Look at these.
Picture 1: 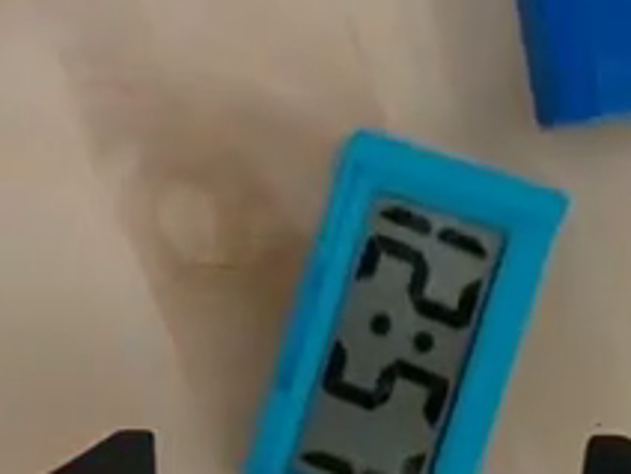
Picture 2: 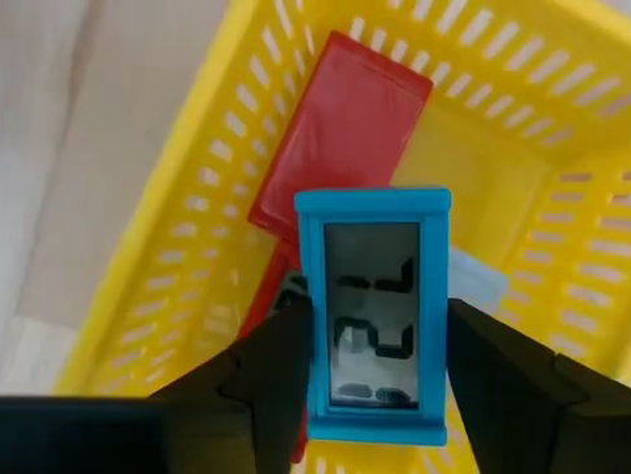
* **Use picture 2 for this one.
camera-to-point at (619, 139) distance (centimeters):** 11.8
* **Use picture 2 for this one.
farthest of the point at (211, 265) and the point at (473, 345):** point at (211, 265)
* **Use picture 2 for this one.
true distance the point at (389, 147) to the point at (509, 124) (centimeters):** 5.0
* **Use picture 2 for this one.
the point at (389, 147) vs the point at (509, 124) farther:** point at (509, 124)
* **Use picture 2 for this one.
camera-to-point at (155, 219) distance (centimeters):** 8.7
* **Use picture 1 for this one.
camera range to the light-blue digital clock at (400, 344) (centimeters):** 15.3
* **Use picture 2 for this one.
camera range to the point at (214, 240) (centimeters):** 12.9
